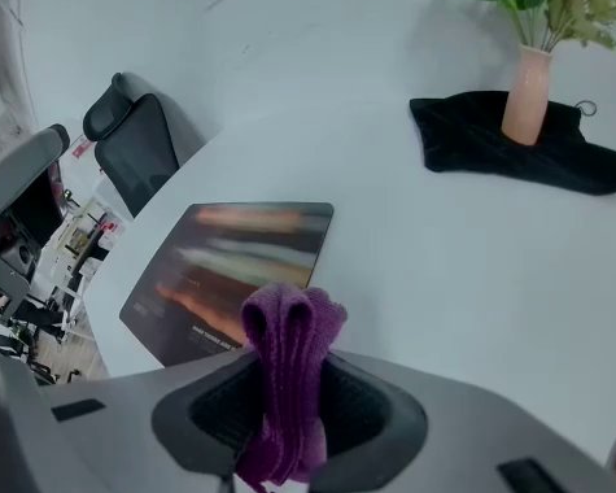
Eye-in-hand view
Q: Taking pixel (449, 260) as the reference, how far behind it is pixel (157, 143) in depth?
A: about 0.423m
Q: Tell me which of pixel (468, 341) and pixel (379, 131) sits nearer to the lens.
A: pixel (468, 341)
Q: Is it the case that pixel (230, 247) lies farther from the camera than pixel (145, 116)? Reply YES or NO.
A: NO
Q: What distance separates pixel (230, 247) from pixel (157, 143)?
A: about 0.698m
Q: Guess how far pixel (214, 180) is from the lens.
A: about 0.320m
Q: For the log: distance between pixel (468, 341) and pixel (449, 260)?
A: about 0.062m
